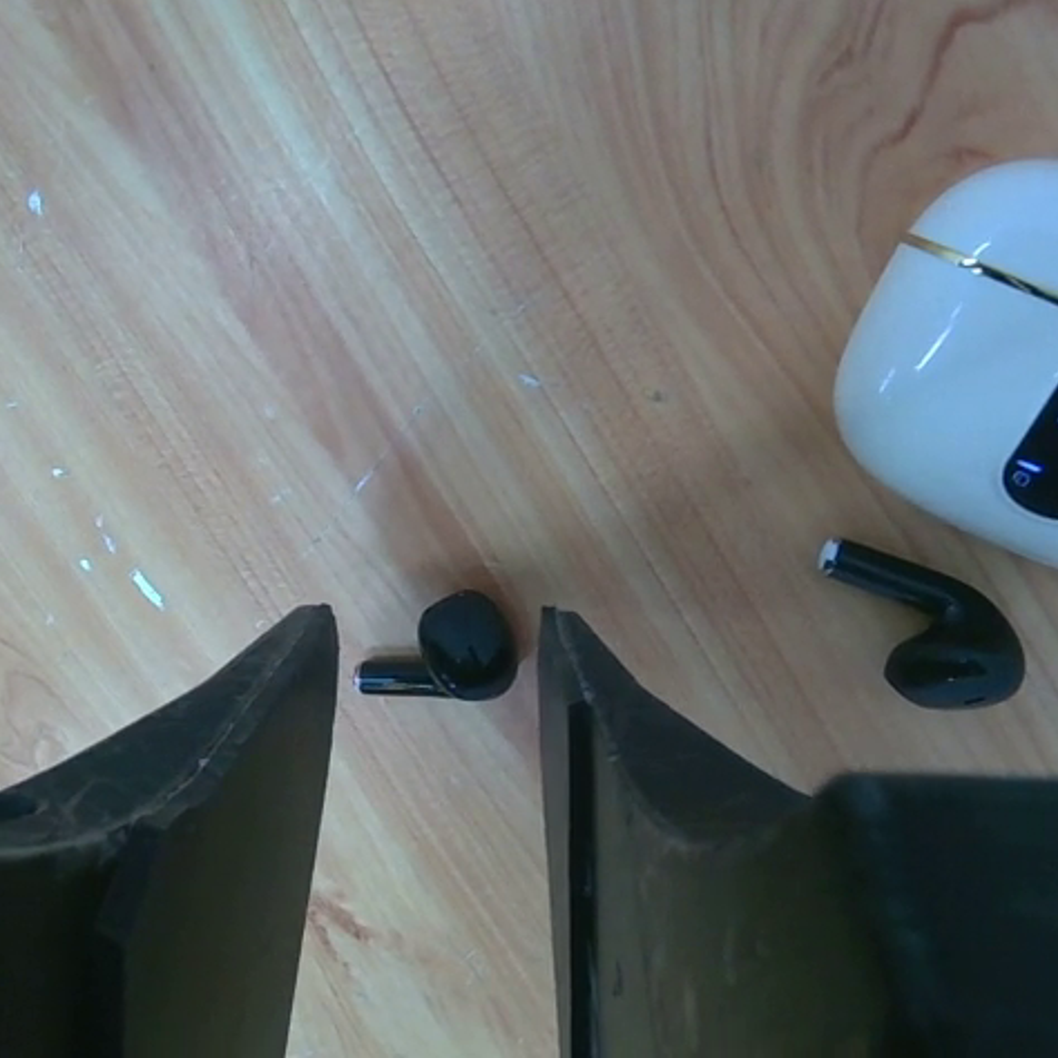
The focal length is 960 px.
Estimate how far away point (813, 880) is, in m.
0.036
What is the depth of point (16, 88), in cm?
15.5
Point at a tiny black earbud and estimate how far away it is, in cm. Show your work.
Position in the image: (463, 666)
Opposite edges: (435, 696), (440, 602)
Size in pixels = √((440 - 435)² + (696 - 602)²) = 94 px
Physical size ≈ 1.6 cm
Distance from the camera = focal length × physical size / size in pixels = 960 × 1.6 / 94 = 16.3 cm
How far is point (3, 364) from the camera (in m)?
0.173
